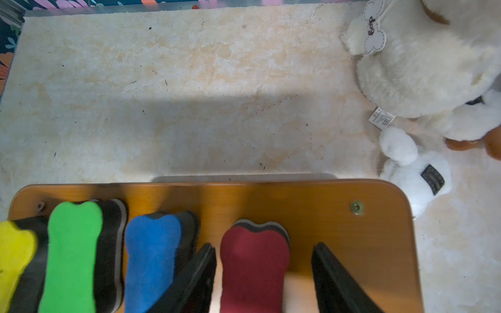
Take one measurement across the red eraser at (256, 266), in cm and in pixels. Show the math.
Actual span ≈ 3.5 cm
Opposite edges: (222, 266), (288, 266)
Span in the image = 288 − 222 = 66 px
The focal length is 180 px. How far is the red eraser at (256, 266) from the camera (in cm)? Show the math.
Distance = focal length × actual span ÷ span in the image = 180 × 3.5 ÷ 66 = 9.5 cm
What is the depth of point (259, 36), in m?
0.29
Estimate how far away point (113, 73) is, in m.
0.33
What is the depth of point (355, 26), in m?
0.27
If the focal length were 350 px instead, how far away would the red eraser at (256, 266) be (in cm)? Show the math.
Distance = focal length × actual span ÷ span in the image = 350 × 3.5 ÷ 66 = 18.6 cm
